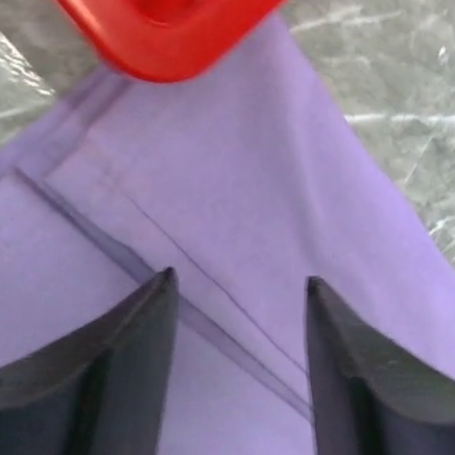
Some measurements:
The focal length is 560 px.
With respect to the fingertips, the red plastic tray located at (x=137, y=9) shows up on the left side of the frame.
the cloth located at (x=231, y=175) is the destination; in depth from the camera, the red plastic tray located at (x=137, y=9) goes farther
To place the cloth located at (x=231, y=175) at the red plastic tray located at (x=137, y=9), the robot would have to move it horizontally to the left in the image.
